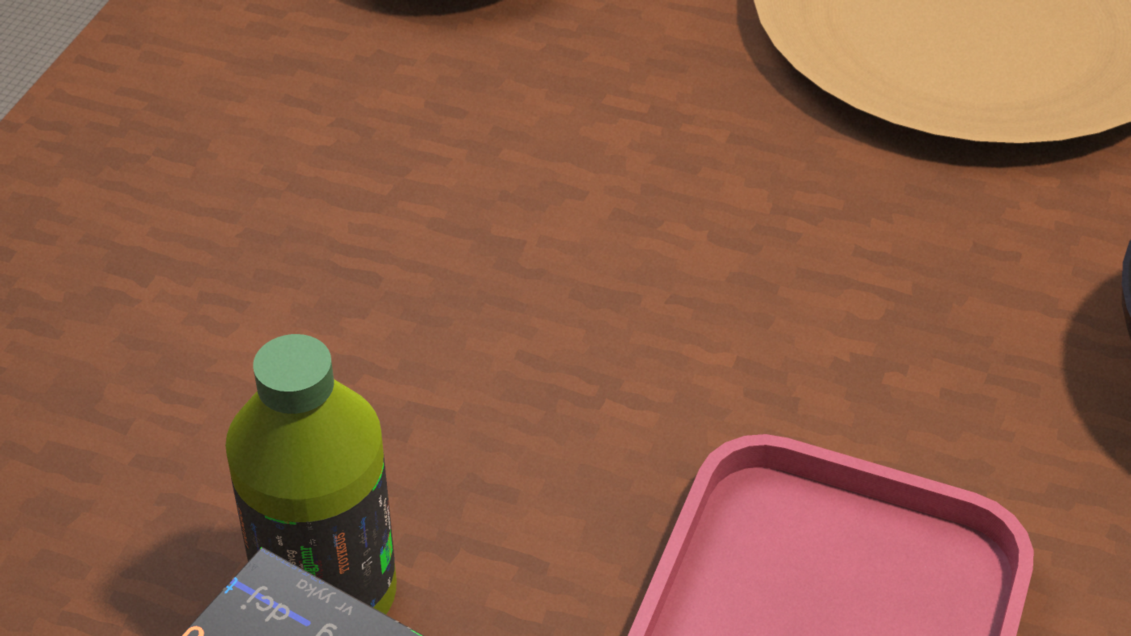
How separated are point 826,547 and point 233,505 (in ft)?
0.90

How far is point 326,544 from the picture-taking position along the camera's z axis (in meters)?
0.72

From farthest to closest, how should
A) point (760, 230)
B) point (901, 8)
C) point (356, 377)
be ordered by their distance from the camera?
point (901, 8), point (760, 230), point (356, 377)

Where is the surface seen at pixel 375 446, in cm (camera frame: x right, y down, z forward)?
(-7.6, 5.2, 71.7)

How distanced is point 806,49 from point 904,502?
12.83 inches

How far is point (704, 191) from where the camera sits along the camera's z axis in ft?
3.22

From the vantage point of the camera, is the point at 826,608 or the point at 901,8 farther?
the point at 901,8

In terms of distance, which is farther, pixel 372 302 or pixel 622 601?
pixel 372 302

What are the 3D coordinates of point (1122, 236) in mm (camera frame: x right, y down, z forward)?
(299, -44, 959)

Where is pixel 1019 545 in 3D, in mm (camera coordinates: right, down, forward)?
(201, 101, 792)

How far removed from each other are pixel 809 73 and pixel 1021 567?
1.141 ft

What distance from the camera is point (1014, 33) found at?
1.07 m

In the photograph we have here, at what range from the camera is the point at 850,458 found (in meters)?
0.83

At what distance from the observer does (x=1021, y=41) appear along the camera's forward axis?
107.0 centimetres

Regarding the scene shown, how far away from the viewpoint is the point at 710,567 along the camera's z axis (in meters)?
0.80

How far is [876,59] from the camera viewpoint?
1057 mm

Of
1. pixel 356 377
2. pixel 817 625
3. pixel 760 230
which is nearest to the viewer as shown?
pixel 817 625

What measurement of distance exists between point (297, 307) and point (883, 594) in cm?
33.1

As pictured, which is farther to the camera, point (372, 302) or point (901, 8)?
point (901, 8)

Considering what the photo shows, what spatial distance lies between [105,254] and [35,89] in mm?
152

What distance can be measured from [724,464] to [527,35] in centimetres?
35.7

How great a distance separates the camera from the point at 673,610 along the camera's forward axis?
2.581 feet

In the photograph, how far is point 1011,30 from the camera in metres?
1.08
